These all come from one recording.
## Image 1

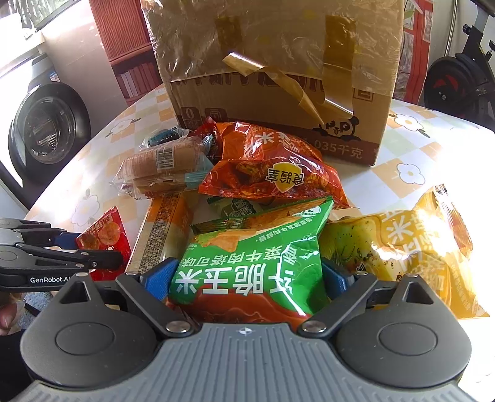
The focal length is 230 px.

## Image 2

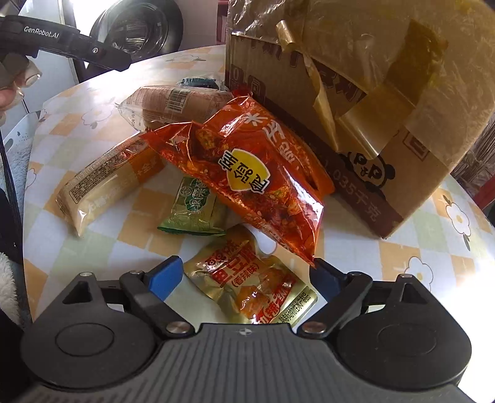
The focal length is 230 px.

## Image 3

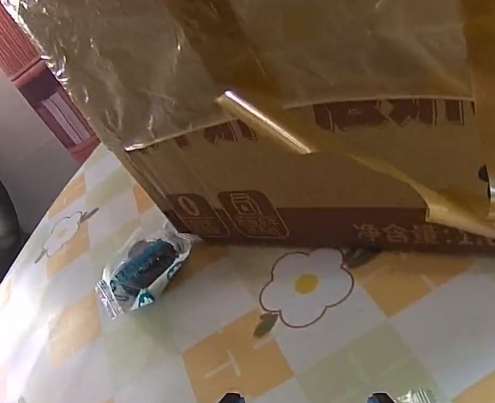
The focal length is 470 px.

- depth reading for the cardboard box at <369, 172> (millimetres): 217
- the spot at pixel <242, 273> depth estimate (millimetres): 302
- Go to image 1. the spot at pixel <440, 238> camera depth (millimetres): 100
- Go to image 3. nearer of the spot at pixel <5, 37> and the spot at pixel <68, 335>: spot at pixel <68, 335>
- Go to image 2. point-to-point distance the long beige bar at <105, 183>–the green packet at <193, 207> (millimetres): 80
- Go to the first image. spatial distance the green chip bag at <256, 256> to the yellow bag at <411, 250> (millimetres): 88
